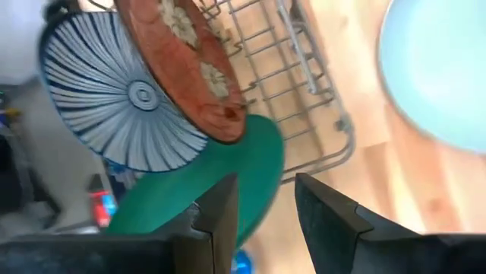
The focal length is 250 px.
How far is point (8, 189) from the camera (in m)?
1.76
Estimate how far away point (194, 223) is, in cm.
6.3
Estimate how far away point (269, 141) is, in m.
0.28
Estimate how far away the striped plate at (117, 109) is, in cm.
25.7
